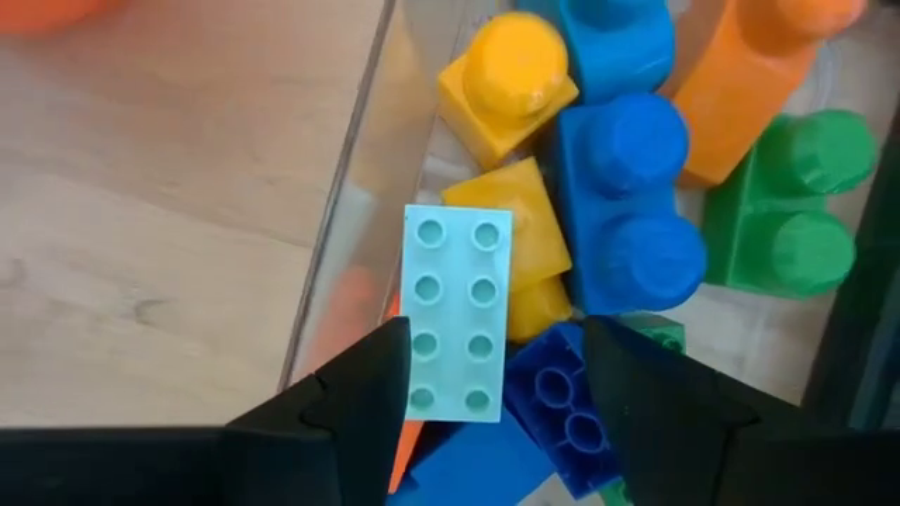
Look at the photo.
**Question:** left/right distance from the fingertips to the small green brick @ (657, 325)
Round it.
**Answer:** That's 0.06 m to the right.

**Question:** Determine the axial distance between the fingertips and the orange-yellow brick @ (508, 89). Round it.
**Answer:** Around 0.03 m to go.

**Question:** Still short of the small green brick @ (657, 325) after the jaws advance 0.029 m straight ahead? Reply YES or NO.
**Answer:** YES

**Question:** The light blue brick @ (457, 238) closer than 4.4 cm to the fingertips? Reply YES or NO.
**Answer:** YES

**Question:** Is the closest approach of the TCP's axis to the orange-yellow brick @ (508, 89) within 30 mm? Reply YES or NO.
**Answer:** NO

